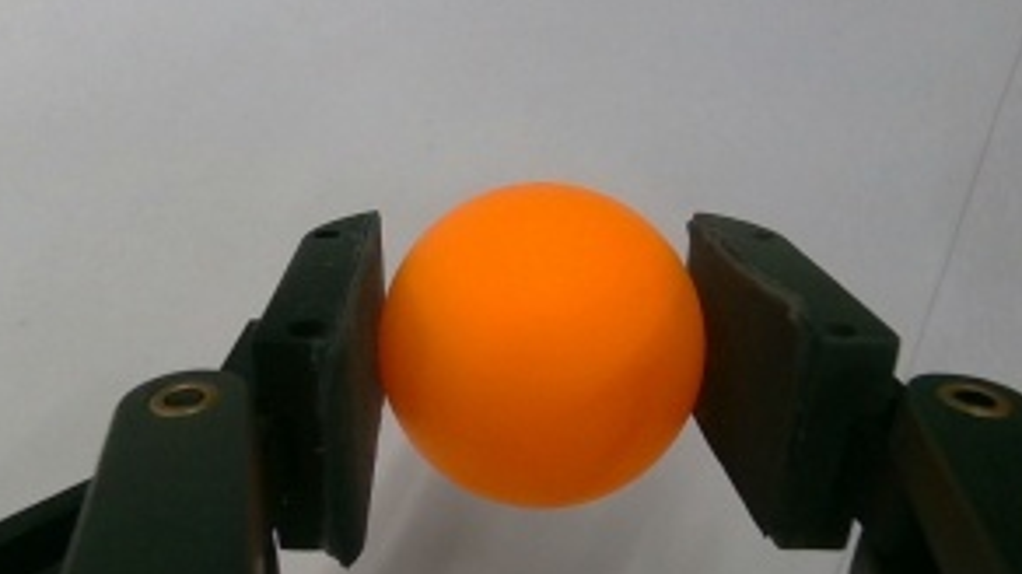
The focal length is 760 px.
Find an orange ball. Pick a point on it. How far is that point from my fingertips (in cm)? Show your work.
Where the fingertips would meet: at (519, 310), depth ≈ 10.8 cm
Orange ball: at (540, 334), depth ≈ 8.0 cm
Ahead = object depth - fingertip depth = 8.0 - 10.8 = -2.8 cm
Right of the fingertips ≈ 0.1 cm
Down from the fingertips ≈ 0.4 cm
Straight-line distance = sqrt(ahead^2 + right^2 + down^2) = sqrt((-2.8)^2 + 0.1^2 + 0.4^2) = 2.8 cm
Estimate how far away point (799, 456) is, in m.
0.081
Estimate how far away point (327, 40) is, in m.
0.187
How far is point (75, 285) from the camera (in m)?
0.152
